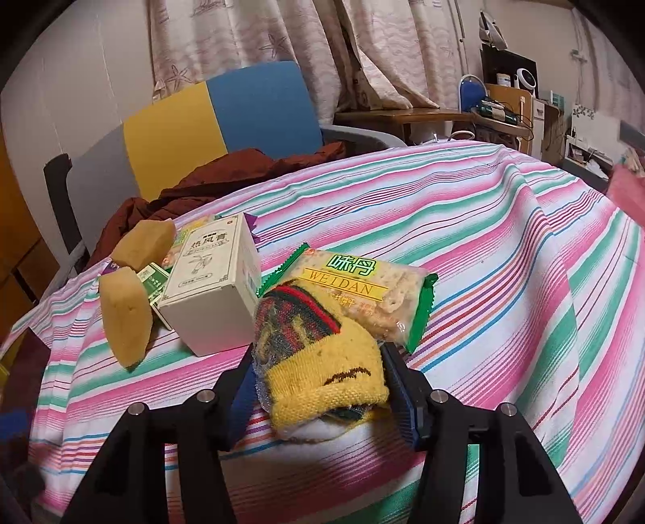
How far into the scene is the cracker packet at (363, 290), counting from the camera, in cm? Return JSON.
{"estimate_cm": 14}
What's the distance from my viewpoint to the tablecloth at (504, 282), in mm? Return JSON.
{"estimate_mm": 140}
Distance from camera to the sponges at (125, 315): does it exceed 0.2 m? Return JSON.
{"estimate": false}
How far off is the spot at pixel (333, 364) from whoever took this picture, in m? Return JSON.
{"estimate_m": 0.08}
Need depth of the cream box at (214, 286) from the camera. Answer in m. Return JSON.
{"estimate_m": 0.12}
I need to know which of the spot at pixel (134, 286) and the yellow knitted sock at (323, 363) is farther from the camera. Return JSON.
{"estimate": "spot at pixel (134, 286)"}
